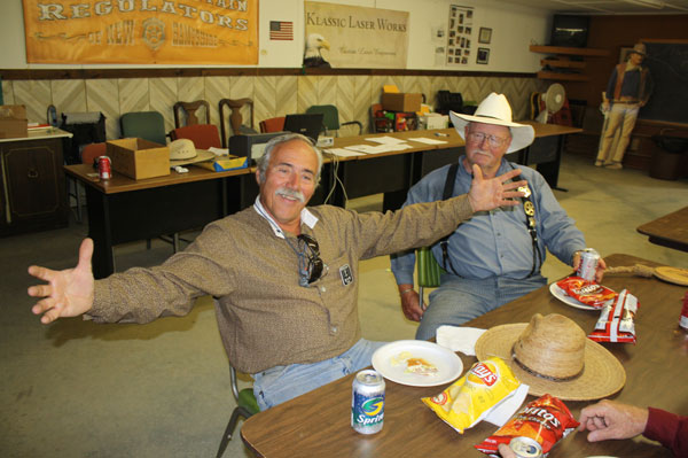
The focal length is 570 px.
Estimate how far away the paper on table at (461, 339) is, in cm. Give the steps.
Edges: (436, 330), (481, 336)
Physical size ≈ 13.6 cm
Size in the image = √((481 − 436)² + (336 − 330)²) = 45 px
Depth = focal length × physical size / size in the image = 570 × 13.6 / 45 = 172.3 cm
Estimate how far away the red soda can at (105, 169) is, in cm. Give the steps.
Edges: (103, 155), (105, 180)
Physical size ≈ 15.1 cm
Size in the image = √((105 − 103)² + (180 − 155)²) = 25 px
Depth = focal length × physical size / size in the image = 570 × 15.1 / 25 = 344.3 cm
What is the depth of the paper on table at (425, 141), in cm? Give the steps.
Edges: (410, 137), (445, 144)
Physical size ≈ 35.5 cm
Size in the image = √((445 − 410)² + (144 − 137)²) = 36 px
Depth = focal length × physical size / size in the image = 570 × 35.5 / 36 = 562.1 cm
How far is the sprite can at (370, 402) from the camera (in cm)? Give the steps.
Edges: (369, 369), (367, 435)
Physical size ≈ 14.8 cm
Size in the image = √((369 − 367)² + (435 − 369)²) = 66 px
Depth = focal length × physical size / size in the image = 570 × 14.8 / 66 = 127.8 cm
